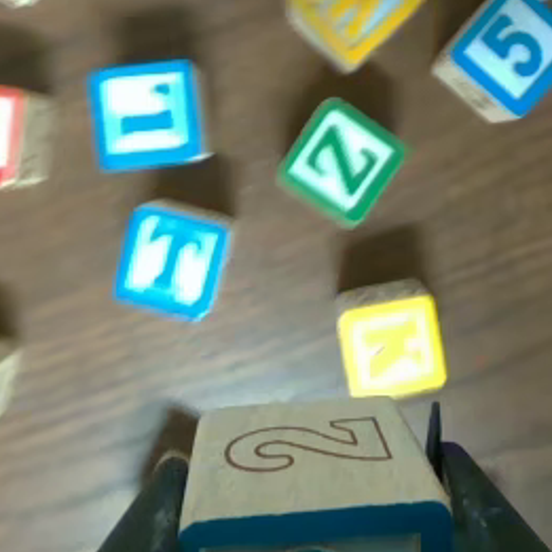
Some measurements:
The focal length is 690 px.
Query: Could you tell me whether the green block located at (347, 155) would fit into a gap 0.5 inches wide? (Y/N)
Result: N
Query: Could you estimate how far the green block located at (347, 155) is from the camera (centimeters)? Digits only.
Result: 21.1
